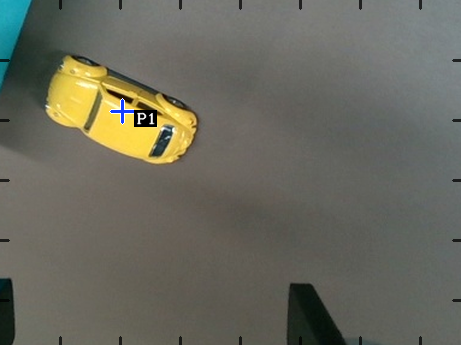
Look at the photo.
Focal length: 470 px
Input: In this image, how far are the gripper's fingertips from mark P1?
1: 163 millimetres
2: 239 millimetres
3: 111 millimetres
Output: 1: 163 millimetres
